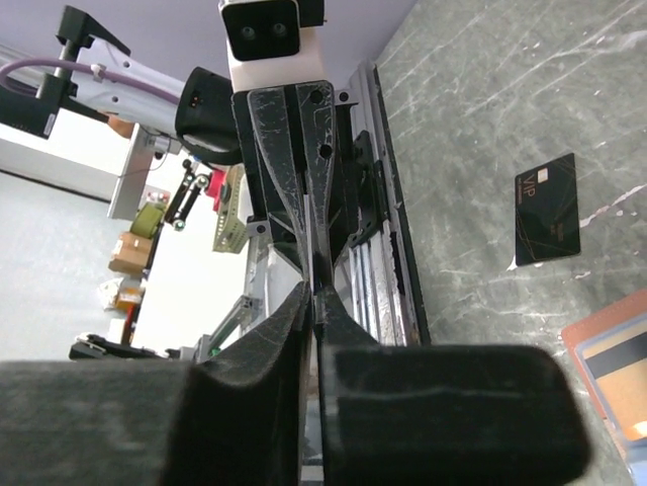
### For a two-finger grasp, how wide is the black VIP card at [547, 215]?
0.051 metres.

